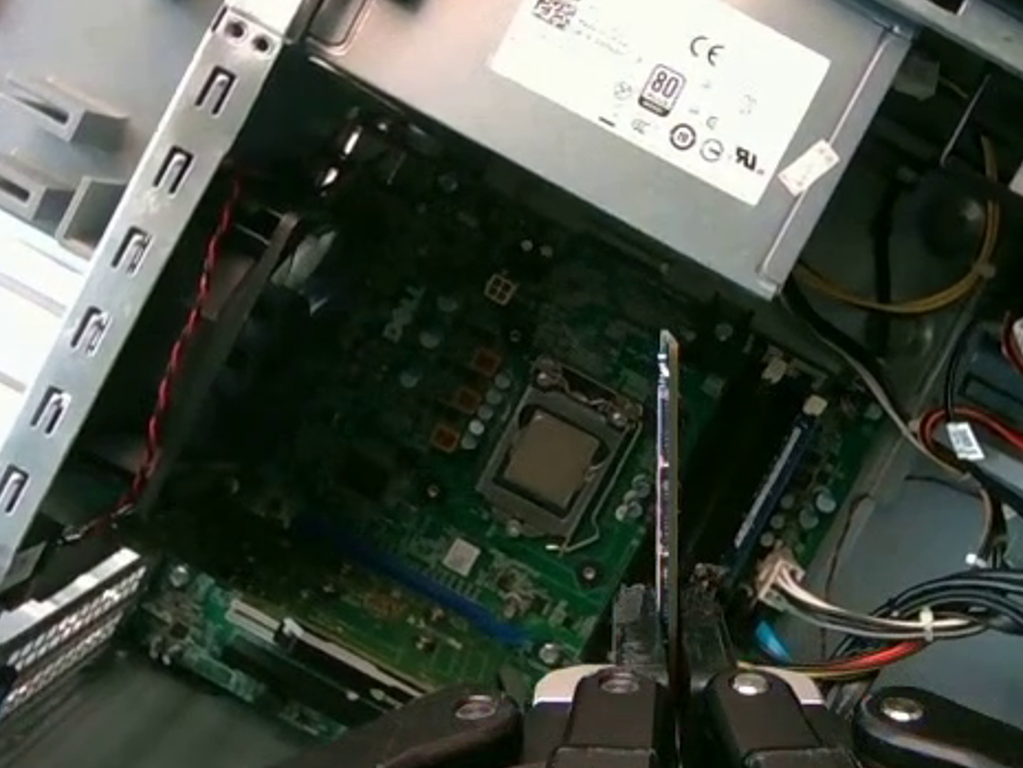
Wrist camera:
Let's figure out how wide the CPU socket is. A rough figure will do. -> 0.05 m.
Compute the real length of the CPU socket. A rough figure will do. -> 0.07 m.
